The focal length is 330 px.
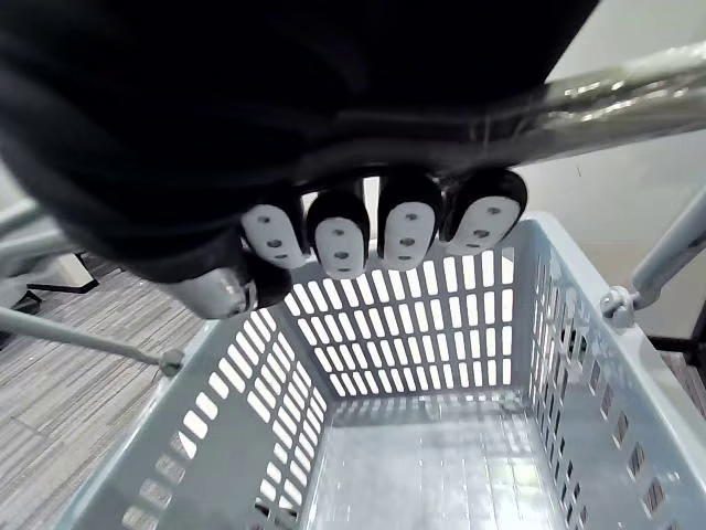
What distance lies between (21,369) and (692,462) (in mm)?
1868

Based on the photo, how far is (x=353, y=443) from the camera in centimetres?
35.0

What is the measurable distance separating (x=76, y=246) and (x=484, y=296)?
0.904ft

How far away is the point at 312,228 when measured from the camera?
0.077 m

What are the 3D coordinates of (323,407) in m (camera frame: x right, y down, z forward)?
(-0.023, 0.145, 0.372)

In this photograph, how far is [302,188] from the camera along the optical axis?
70 millimetres

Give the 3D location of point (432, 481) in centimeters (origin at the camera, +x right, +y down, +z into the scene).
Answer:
(8.1, 18.8, 30.7)

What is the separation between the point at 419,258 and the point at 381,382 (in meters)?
0.308

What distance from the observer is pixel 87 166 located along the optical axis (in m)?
0.052

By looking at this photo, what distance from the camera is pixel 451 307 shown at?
29.6 centimetres

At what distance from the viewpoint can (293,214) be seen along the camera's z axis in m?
0.073

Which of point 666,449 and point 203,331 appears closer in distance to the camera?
point 666,449

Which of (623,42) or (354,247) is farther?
(623,42)

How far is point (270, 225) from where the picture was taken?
0.243 ft

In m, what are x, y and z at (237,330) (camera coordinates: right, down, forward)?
(-0.087, 0.043, 0.271)

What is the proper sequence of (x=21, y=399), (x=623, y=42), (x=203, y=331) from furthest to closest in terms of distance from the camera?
(x=21, y=399), (x=623, y=42), (x=203, y=331)

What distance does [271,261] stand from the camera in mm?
88

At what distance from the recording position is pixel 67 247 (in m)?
0.076

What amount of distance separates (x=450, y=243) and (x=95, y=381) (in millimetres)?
1419

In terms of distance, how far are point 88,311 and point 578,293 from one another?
6.797 ft

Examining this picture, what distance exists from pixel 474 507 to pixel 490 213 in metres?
0.308

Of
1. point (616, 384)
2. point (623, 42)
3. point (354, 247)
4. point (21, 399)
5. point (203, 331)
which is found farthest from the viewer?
point (21, 399)

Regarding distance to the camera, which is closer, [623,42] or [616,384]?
[616,384]
